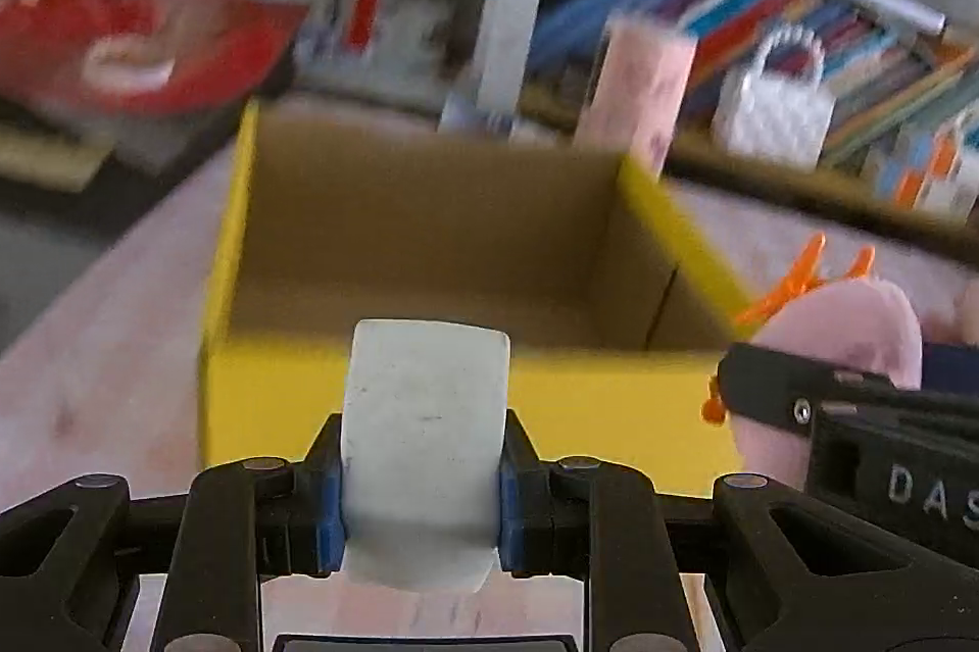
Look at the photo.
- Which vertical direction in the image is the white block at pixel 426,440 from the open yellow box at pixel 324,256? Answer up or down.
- down
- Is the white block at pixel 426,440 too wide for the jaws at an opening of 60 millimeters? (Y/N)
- N
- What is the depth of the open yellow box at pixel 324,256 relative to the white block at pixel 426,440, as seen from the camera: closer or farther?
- farther
